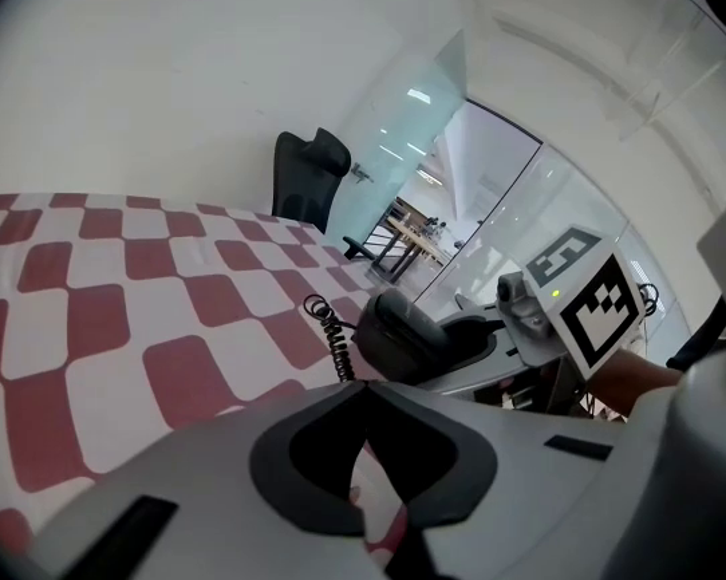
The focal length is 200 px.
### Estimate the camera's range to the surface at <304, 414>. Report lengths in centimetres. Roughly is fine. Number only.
7

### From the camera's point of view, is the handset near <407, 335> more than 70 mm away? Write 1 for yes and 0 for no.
1

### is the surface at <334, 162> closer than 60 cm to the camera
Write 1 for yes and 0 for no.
0

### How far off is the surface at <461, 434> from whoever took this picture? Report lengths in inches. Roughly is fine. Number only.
2

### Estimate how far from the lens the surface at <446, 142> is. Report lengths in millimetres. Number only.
2130

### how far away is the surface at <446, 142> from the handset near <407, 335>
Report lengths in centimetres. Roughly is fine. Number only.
296

